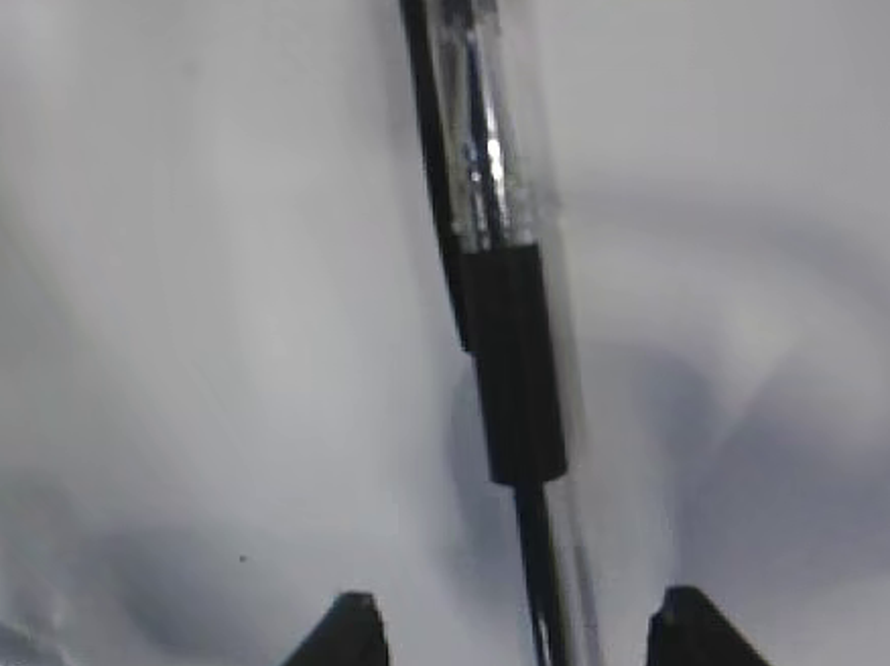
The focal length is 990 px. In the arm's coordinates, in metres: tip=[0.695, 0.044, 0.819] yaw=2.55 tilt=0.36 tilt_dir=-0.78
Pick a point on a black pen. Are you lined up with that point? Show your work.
Black pen: at (482, 200)
Going straight down, the gripper lands at: (547, 561)
Gap right in the picture ≈ -0.009 m
Gap up in the picture ≈ 0.047 m
Picture right, in the arm's axes = (cos(yaw), sin(yaw)) = (cos(2.55), sin(2.55)) = (-0.830, 0.558)
Picture up, in the arm's axes = (-sin(yaw), cos(yaw)) = (-0.558, -0.830)
Move = gap right * picture right + gap up * picture up = -0.009 * (-0.830, 0.558) + 0.047 * (-0.558, -0.830) = (-0.019, -0.044) m
New position = tip + move = (0.695, 0.044) + (-0.019, -0.044) = (0.676, 0.000) m
Distance to move = sqrt((-0.019)^2 + (-0.044)^2) = 0.048 m
Lined up (within 0.02 m)? 0.048 >= 0.02, so no
